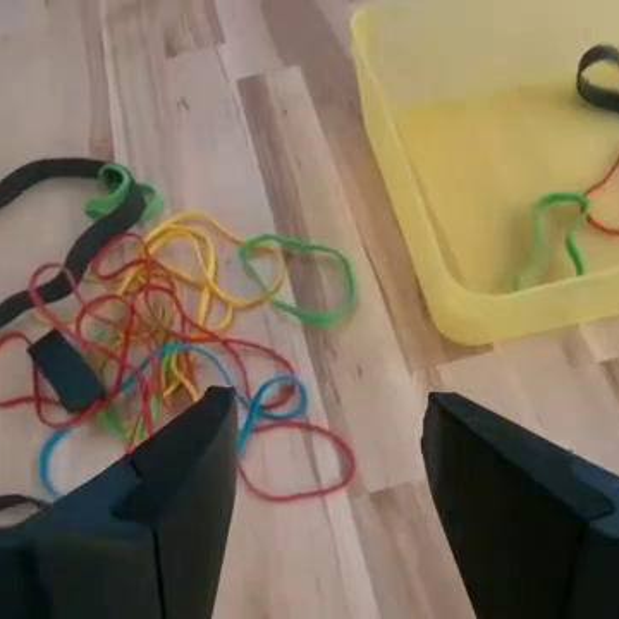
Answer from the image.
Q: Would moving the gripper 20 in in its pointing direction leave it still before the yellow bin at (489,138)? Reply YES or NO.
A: NO
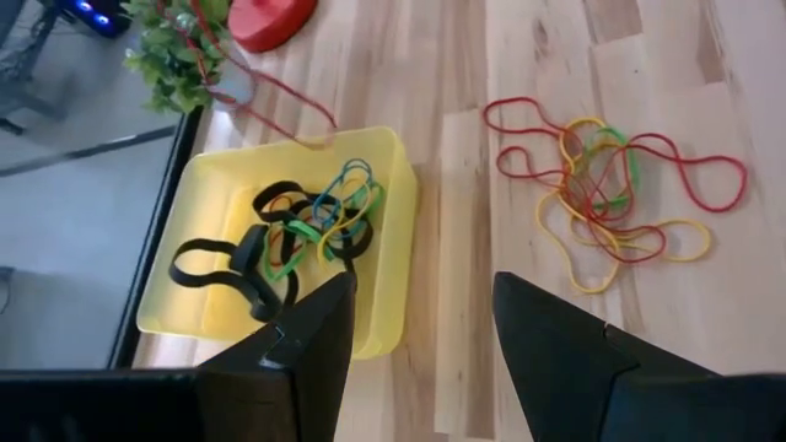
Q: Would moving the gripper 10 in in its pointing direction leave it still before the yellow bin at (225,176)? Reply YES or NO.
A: YES
